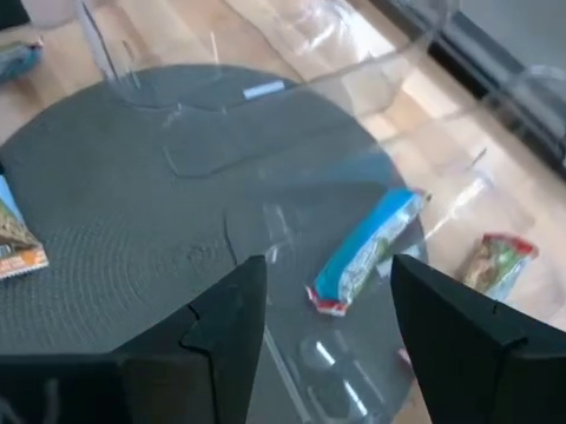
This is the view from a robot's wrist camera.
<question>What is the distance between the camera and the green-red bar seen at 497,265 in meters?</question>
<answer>Roughly 0.279 metres</answer>
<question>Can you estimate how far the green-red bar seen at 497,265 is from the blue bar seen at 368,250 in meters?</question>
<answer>Roughly 0.098 metres</answer>
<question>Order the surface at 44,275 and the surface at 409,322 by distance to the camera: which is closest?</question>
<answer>The surface at 409,322</answer>
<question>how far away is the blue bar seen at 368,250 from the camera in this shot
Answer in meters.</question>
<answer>Roughly 0.279 metres</answer>
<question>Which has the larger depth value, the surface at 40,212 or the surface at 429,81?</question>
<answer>The surface at 429,81</answer>
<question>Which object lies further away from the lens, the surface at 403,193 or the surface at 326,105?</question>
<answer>The surface at 326,105</answer>
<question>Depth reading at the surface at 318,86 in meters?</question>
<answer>Roughly 0.365 metres</answer>
